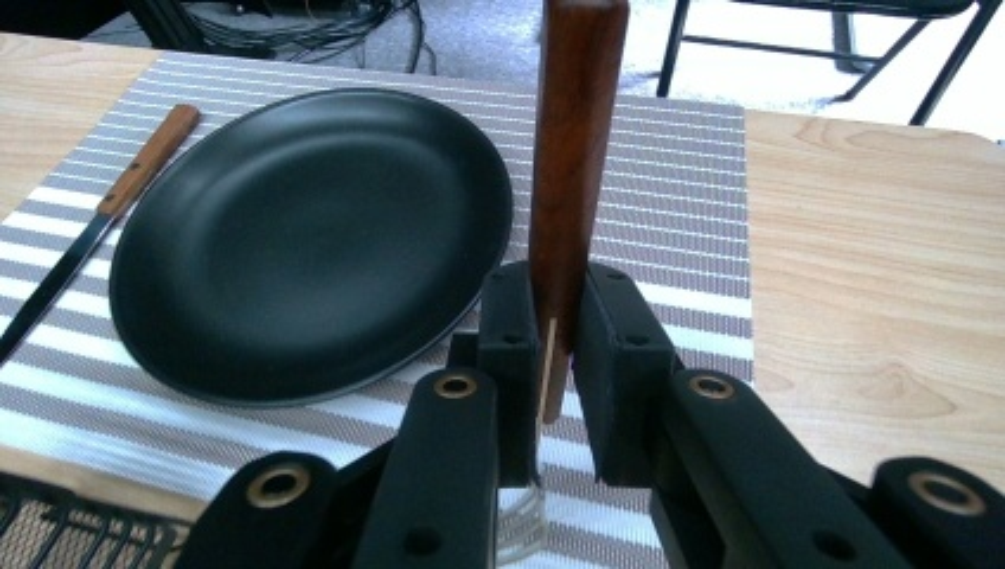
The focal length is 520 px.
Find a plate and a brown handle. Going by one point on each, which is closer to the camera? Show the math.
Plate: at (316, 235), depth ≈ 29.3 cm
Brown handle: at (178, 124), depth ≈ 35.8 cm
Comparison: 29.3 < 35.8
Closer to the camera: plate
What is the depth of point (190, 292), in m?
0.272
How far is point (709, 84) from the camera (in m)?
1.263
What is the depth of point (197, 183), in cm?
30.6
